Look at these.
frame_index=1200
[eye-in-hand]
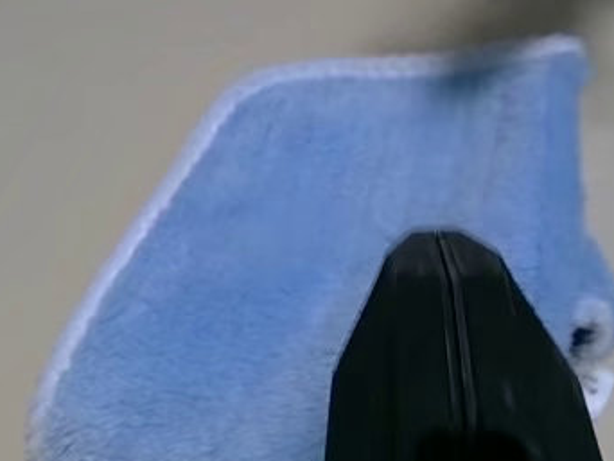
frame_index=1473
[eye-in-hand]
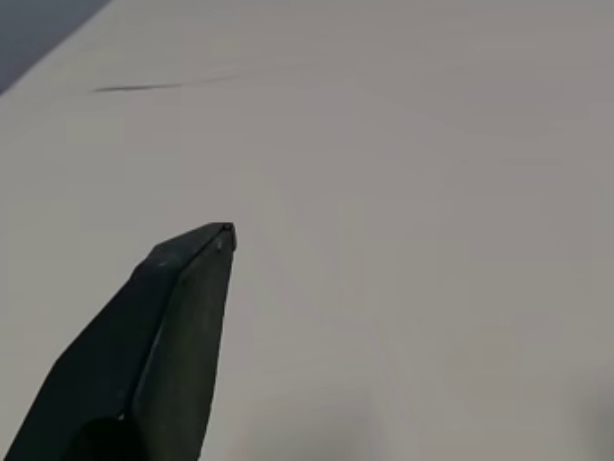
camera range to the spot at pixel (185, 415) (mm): 94
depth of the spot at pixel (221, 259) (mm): 115
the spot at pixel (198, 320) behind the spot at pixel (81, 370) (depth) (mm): 21
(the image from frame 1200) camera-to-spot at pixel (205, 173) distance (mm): 245
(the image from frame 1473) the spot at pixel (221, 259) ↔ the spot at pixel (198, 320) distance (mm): 15
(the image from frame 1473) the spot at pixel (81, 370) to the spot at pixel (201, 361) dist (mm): 25
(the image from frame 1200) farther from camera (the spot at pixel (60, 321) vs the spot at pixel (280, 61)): spot at pixel (280, 61)
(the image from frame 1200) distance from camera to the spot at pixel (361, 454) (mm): 80
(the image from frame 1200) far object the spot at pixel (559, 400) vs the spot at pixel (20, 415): spot at pixel (20, 415)
